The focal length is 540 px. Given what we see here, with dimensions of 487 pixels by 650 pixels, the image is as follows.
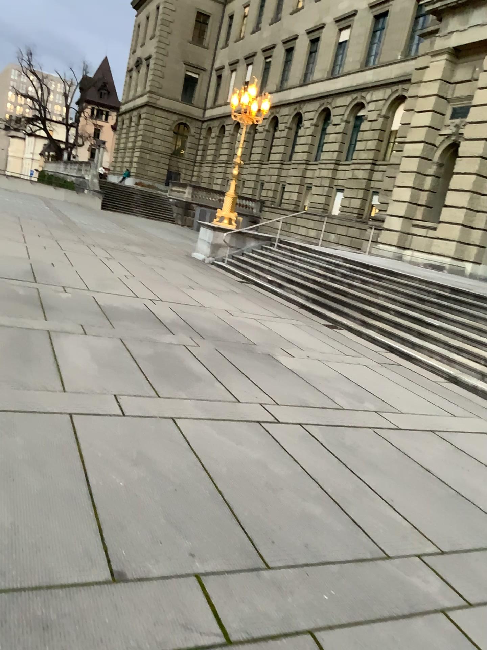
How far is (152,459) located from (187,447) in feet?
1.19

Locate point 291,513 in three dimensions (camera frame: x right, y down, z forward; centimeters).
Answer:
(28, 112, 311)

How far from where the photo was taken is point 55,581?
2174mm

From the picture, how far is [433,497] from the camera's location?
3771mm

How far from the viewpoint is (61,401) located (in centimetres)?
389

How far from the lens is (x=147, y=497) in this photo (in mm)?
2912

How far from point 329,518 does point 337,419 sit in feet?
5.99

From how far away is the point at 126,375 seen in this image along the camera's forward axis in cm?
473

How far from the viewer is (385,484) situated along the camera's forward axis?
12.4 feet

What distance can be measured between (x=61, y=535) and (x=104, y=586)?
38 centimetres

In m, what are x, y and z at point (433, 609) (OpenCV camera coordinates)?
(0.90, 1.37, 2.53)

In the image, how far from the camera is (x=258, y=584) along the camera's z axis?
2.43 m

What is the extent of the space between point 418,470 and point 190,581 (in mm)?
2443

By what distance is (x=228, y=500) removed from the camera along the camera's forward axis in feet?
10.1

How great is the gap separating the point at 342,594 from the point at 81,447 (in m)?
1.73

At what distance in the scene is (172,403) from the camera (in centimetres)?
438

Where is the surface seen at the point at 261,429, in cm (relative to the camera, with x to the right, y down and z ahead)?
(15, 89, 429)
